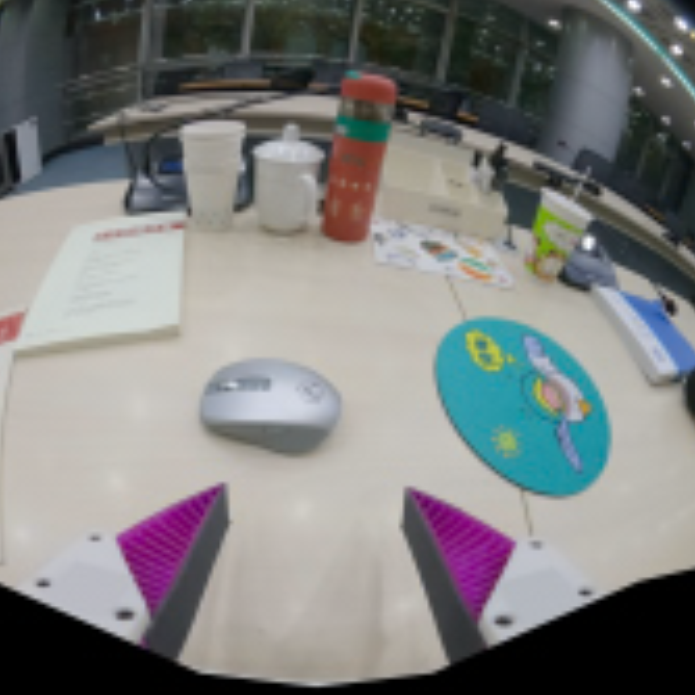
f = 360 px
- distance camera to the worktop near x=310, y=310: 359 mm.
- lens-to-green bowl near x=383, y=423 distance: No green bowl visible.
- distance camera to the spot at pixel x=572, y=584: 69 mm.
